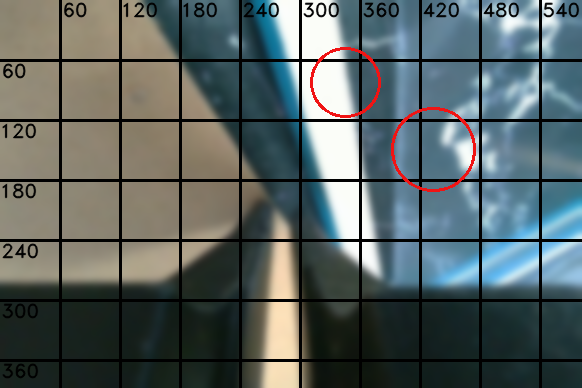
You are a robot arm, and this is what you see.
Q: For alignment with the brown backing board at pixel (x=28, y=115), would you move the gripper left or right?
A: Left
